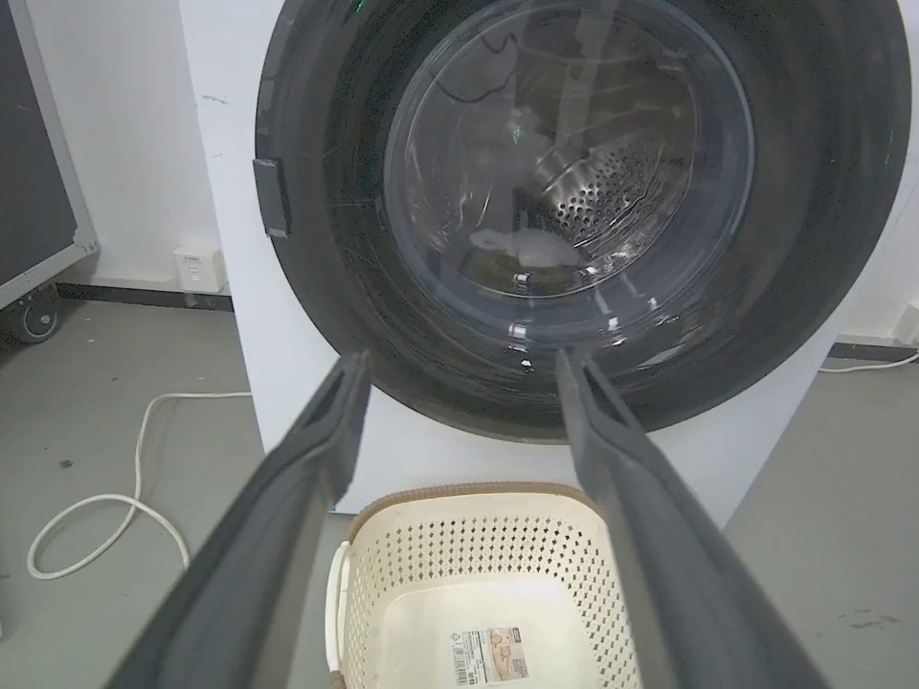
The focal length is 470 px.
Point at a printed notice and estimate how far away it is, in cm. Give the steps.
Location: (487, 649)
Edge pixels: (453, 660), (524, 651)
Apparent size = sqrt((524 - 453)^2 + (660 - 651)^2) = 72 px
Actual size: about 8.2 cm
Depth = focal length * actual size / apparent size = 470 * 8.2 / 72 = 53.5 cm
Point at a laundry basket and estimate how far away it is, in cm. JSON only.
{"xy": [475, 601], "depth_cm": 57.5}
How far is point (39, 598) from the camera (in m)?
0.545
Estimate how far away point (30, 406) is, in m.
0.823
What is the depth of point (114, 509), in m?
0.656
